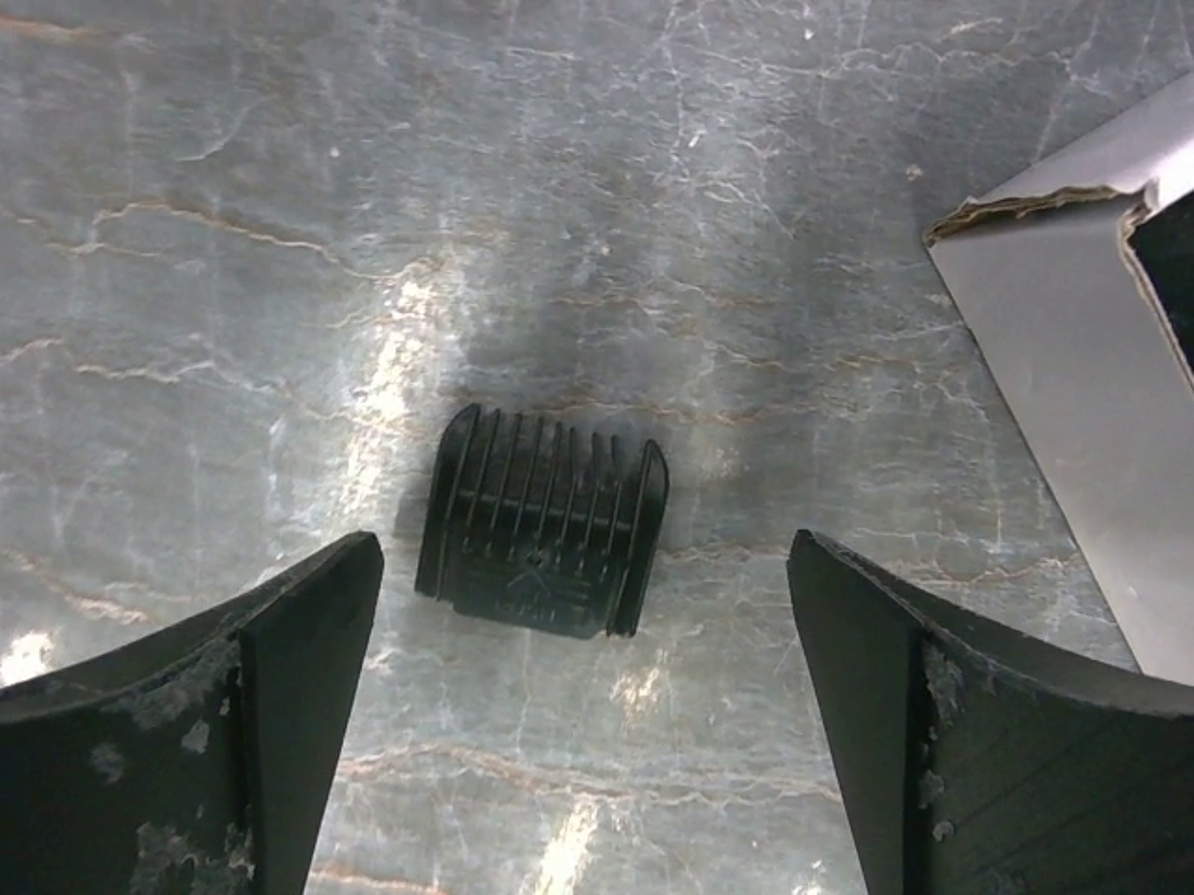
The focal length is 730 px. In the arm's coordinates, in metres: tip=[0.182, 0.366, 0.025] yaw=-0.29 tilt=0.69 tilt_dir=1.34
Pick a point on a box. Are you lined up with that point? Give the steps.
Box: at (1068, 265)
Where the gripper would land if lowered vertically: (585, 546)
Offset right in the picture ≈ 0.073 m
Offset up in the picture ≈ 0.054 m
Picture right, in the arm's axes = (cos(yaw), sin(yaw)) = (cos(-0.29), sin(-0.29)) = (0.958, -0.286)
Picture up, in the arm's axes = (-sin(yaw), cos(yaw)) = (0.286, 0.958)
Move = offset right * picture right + offset up * picture up = 0.073 * (0.958, -0.286) + 0.054 * (0.286, 0.958) = (0.085, 0.031) m
New position = tip + move = (0.182, 0.366) + (0.085, 0.031) = (0.267, 0.397) m
Distance to move = sqrt(0.085^2 + 0.031^2) = 0.090 m
Lined up (within 0.02 m)? 0.090 >= 0.02, so no
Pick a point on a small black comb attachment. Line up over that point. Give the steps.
Small black comb attachment: at (541, 536)
Where the gripper would land if lowered vertically: (585, 546)
Offset right in the picture ≈ -0.008 m
Offset up in the picture ≈ 0.003 m
Picture right, in the arm's axes = (cos(yaw), sin(yaw)) = (cos(-0.29), sin(-0.29)) = (0.958, -0.286)
Picture up, in the arm's axes = (-sin(yaw), cos(yaw)) = (0.286, 0.958)
Move = offset right * picture right + offset up * picture up = -0.008 * (0.958, -0.286) + 0.003 * (0.286, 0.958) = (-0.007, 0.005) m
New position = tip + move = (0.182, 0.366) + (-0.007, 0.005) = (0.175, 0.371) m
Distance to move = sqrt((-0.007)^2 + 0.005^2) = 0.009 m
Already lined up (within 0.02 m)? 0.009 < 0.02, so yes
